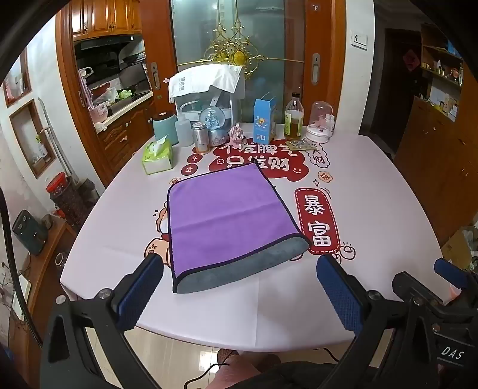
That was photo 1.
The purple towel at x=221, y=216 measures 11.6 inches across.
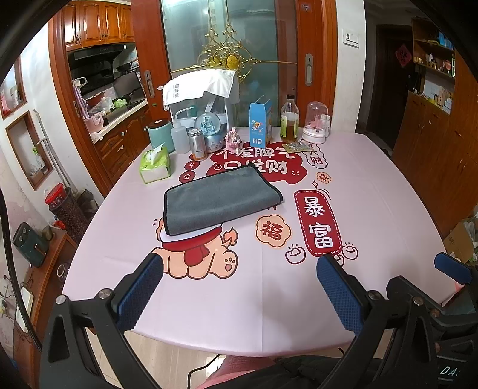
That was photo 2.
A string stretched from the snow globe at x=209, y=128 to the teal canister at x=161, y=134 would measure 7.7 inches.
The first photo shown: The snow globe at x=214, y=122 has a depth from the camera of 25.1 inches.
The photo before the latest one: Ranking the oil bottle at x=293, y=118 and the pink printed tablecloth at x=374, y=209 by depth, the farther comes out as the oil bottle.
